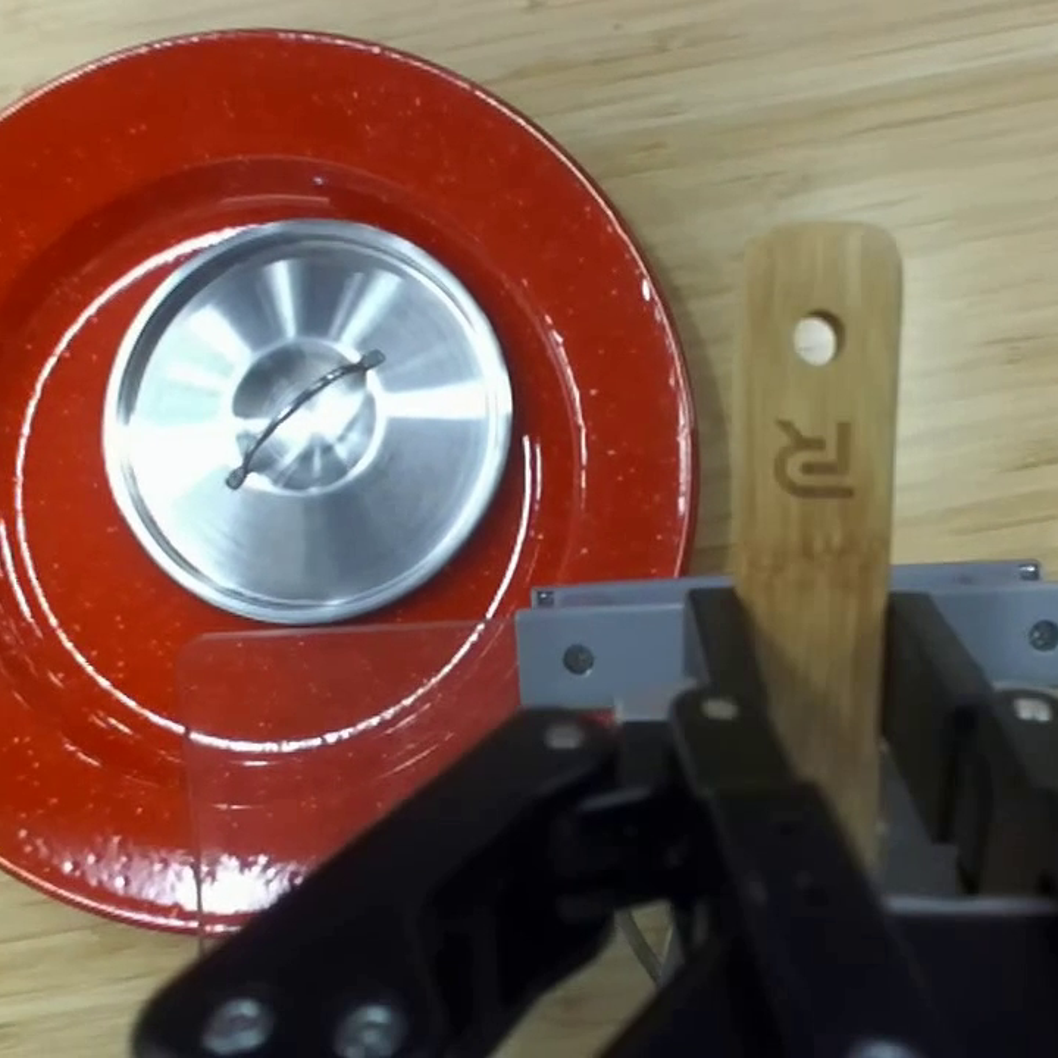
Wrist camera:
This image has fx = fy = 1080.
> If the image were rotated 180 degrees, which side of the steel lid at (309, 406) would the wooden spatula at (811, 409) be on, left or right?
left
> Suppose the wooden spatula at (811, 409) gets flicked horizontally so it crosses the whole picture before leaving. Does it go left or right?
left
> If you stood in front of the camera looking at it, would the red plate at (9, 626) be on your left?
no
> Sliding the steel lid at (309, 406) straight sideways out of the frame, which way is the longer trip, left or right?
right
